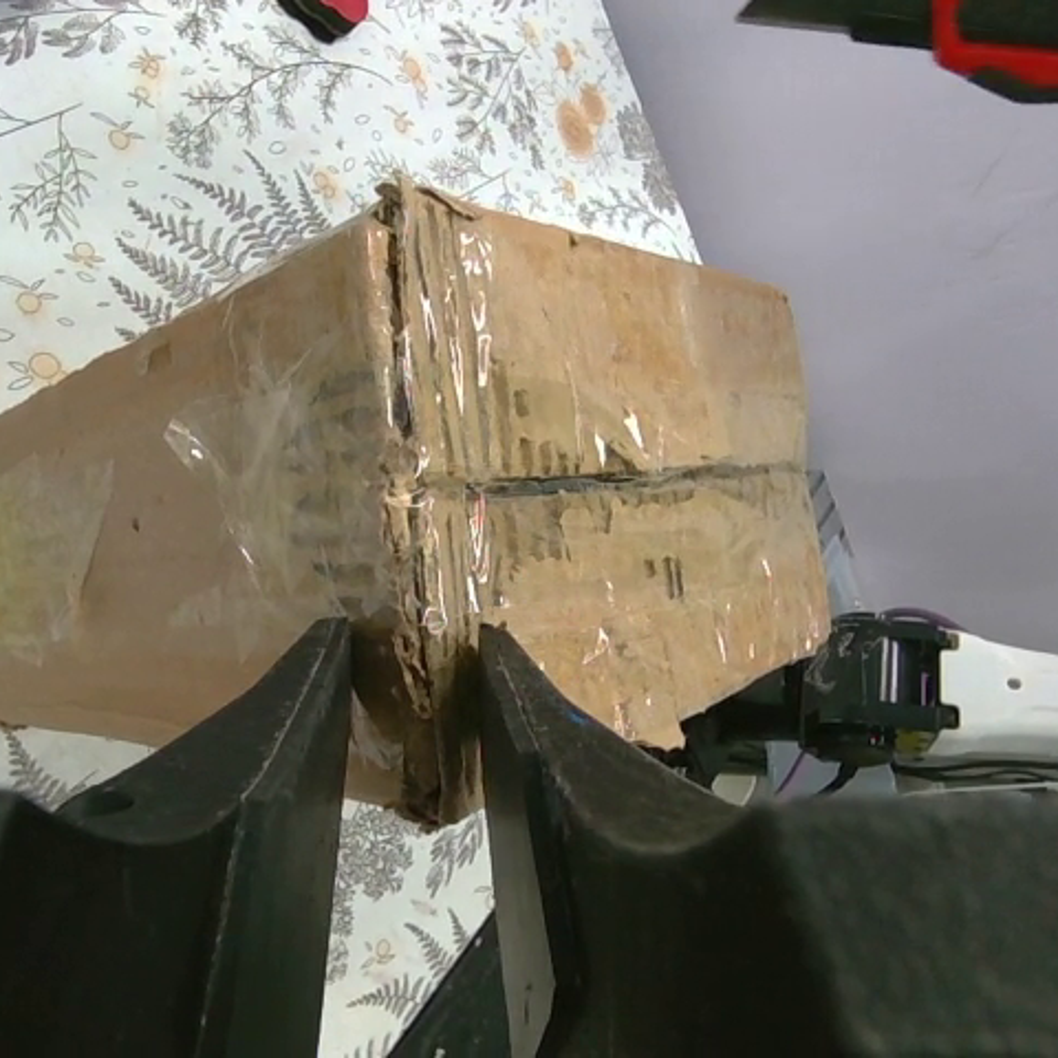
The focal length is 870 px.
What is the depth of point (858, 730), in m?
0.499
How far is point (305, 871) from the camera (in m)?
0.091
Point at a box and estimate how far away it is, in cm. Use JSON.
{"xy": [466, 417], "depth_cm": 14.8}
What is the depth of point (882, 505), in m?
0.761
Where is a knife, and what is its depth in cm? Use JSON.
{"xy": [1028, 49], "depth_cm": 16.9}
